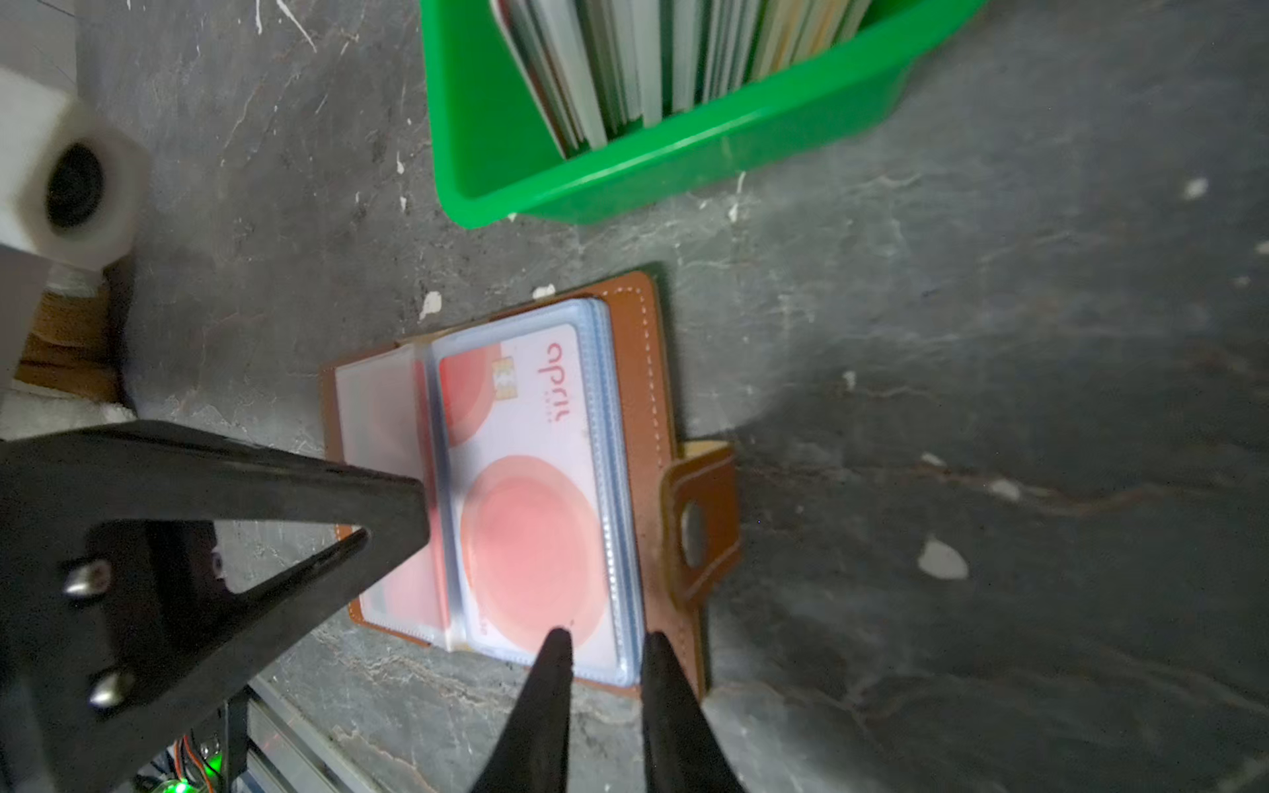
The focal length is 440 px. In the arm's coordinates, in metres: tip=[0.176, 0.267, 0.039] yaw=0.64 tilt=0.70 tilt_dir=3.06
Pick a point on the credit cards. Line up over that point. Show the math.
Credit cards: at (618, 68)
Where the gripper would land: (644, 611)
Offset right in the image ≈ 0.005 m (measured parallel to the ground, though from here the point appears left of the landing spot)
Offset up in the image ≈ 0.114 m
Image right, in the arm's axes = (cos(yaw), sin(yaw)) = (cos(0.64), sin(0.64)) = (0.802, 0.597)
Image up, in the arm's axes = (-sin(yaw), cos(yaw)) = (-0.597, 0.802)
Move = offset right · image right + offset up · image up = 0.005 · (0.802, 0.597) + 0.114 · (-0.597, 0.802) = (-0.064, 0.094) m
New position = tip + move = (0.176, 0.267) + (-0.064, 0.094) = (0.112, 0.361) m
Distance to move = √((-0.064)² + 0.094²) = 0.114 m
Already lined up (within 0.02 m)? 0.114 ≥ 0.02, so no
